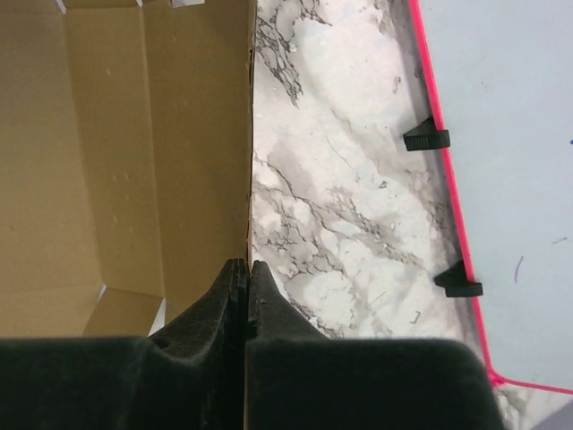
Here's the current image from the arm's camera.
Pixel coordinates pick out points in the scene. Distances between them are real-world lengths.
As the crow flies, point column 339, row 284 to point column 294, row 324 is 0.271 meters.
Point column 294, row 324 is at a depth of 0.083 meters.
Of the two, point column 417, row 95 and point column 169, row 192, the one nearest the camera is point column 169, row 192.
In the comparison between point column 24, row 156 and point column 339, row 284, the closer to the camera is point column 24, row 156.
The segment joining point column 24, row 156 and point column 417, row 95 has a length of 0.282 meters.
